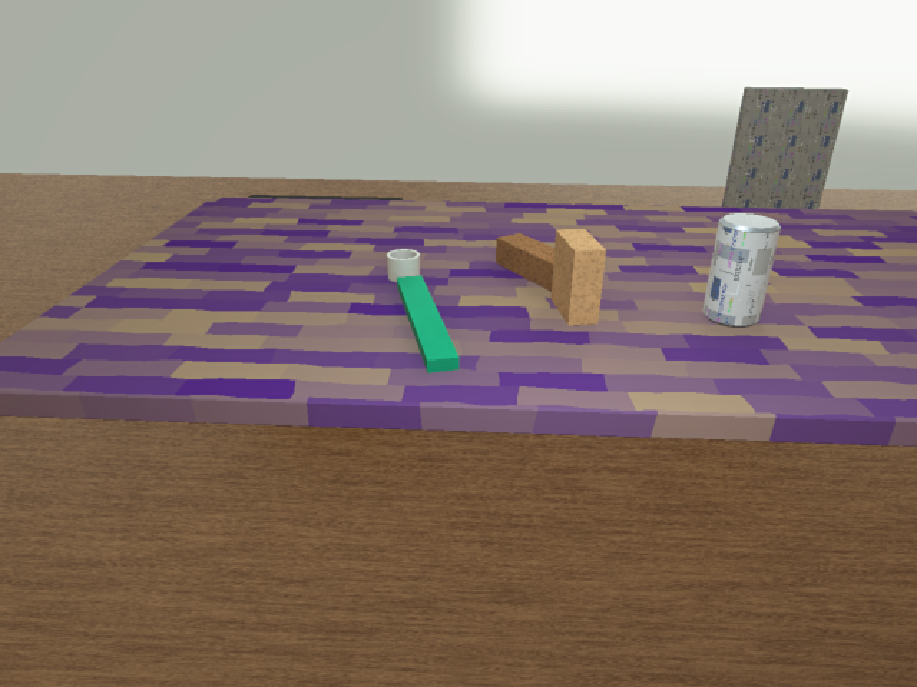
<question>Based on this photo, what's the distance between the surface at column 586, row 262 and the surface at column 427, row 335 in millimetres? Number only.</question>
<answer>199</answer>
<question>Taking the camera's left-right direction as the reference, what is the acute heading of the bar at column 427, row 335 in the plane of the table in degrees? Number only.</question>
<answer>78</answer>
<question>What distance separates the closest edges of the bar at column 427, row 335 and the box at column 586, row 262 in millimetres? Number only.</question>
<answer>149</answer>
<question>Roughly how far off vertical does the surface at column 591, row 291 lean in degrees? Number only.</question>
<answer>0</answer>
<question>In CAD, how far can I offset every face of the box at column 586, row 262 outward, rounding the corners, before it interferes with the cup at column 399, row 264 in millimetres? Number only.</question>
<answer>187</answer>
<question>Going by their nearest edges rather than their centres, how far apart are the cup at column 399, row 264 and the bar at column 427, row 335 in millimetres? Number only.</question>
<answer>14</answer>
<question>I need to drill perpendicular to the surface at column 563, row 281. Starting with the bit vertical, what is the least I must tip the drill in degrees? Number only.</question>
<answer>90</answer>
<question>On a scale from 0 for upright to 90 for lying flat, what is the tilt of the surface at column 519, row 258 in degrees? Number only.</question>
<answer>1</answer>
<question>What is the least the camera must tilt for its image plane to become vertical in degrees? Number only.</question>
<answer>27</answer>
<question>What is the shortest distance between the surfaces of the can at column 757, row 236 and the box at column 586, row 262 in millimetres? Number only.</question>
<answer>134</answer>
